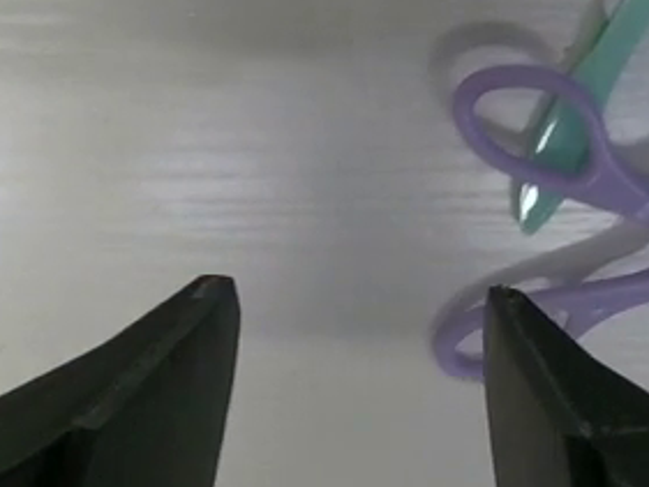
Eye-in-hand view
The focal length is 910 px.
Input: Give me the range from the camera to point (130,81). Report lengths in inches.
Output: Roughly 7.2 in from the viewpoint.
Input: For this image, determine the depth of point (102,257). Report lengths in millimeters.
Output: It's about 202 mm away.
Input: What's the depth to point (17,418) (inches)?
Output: It's roughly 3.6 in from the lens.
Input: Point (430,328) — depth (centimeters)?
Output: Around 22.1 cm.
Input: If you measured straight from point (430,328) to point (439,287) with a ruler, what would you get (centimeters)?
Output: Roughly 1.2 cm.
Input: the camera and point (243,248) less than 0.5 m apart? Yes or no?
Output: Yes.
